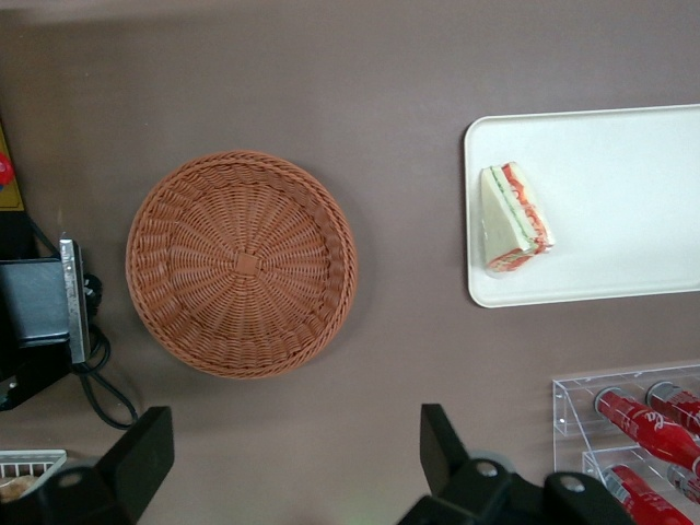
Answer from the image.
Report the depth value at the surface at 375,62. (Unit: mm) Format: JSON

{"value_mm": 562}

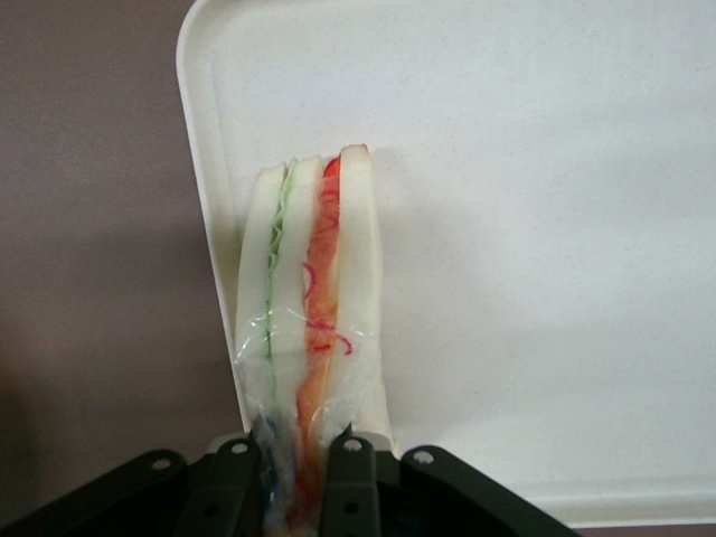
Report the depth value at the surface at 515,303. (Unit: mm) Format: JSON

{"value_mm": 207}

